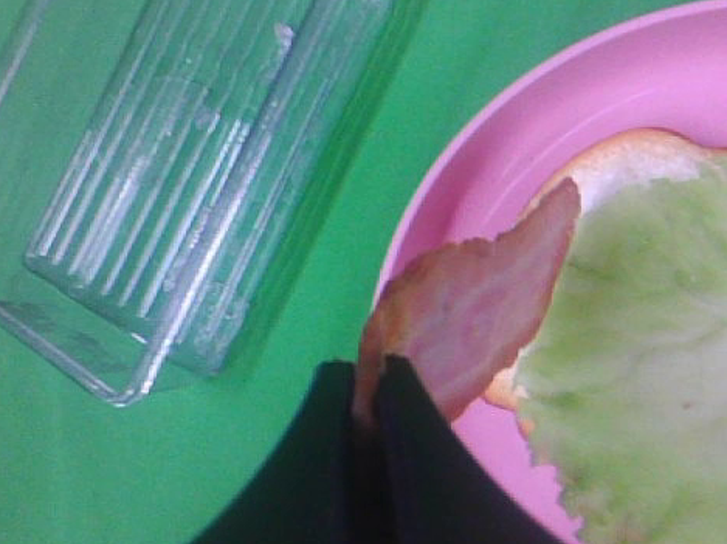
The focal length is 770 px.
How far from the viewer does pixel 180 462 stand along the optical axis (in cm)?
29.4

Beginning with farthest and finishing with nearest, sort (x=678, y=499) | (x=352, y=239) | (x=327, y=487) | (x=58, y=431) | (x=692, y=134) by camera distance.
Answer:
(x=58, y=431) > (x=352, y=239) > (x=692, y=134) > (x=678, y=499) > (x=327, y=487)

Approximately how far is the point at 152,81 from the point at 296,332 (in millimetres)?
134

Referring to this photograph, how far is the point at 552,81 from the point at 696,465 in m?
0.116

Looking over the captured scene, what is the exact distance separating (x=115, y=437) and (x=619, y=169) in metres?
0.211

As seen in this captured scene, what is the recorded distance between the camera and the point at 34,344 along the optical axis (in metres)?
0.264

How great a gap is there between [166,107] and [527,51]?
15.4 cm

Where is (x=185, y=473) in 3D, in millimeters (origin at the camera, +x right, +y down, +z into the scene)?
(-66, 74, 292)

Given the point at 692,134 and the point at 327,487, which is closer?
the point at 327,487

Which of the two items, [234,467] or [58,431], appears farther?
[58,431]

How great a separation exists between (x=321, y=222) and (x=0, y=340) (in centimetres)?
15.8

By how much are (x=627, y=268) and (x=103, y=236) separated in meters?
0.215

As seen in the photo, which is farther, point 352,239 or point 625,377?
point 352,239

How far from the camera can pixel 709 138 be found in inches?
9.17

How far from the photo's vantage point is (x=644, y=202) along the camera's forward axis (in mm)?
220

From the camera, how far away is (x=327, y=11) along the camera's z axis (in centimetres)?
24.5

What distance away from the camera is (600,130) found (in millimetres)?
240

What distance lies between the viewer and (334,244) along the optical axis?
28.5cm

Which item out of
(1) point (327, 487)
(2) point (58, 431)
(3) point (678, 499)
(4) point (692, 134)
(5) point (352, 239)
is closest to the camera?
(1) point (327, 487)

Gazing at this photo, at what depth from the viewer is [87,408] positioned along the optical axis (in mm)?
315

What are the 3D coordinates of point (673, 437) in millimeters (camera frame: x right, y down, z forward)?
(80, 43, 207)

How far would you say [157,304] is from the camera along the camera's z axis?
0.311m

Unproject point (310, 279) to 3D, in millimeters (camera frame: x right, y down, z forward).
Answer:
(-19, 3, 286)
